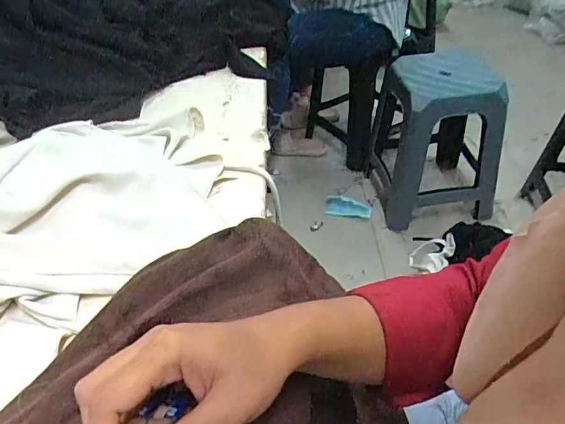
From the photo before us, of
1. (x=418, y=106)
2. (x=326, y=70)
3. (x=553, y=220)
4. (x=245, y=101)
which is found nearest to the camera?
(x=553, y=220)

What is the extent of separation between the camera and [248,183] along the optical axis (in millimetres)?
554

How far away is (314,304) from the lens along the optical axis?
1.047 ft

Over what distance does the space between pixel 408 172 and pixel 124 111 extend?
964mm

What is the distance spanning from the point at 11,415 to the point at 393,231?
1.284 metres

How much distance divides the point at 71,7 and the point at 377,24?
958 mm

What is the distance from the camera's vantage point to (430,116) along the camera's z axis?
129.3 centimetres

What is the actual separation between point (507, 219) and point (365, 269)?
20.79 inches

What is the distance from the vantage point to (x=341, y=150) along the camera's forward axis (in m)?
1.835

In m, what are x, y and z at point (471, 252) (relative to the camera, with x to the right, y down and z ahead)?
(0.423, 0.091, 1.041)

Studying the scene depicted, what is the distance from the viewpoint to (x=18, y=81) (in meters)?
0.667

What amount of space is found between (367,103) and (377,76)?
0.339ft

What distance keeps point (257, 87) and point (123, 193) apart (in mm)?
295

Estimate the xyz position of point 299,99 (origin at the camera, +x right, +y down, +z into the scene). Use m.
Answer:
(0.072, -0.477, 1.974)

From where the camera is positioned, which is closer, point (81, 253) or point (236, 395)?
point (236, 395)

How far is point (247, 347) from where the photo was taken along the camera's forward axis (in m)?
0.261

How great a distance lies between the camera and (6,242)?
1.425 feet

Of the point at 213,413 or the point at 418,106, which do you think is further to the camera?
the point at 418,106

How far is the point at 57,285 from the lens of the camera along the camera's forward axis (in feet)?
1.400

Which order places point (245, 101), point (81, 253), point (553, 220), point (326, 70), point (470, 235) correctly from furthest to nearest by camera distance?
point (326, 70)
point (470, 235)
point (245, 101)
point (81, 253)
point (553, 220)

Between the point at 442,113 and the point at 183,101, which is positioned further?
the point at 442,113

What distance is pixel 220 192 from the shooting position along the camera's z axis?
1.780 ft

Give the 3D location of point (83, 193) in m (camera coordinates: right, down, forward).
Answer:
(-0.207, -0.020, 0.485)
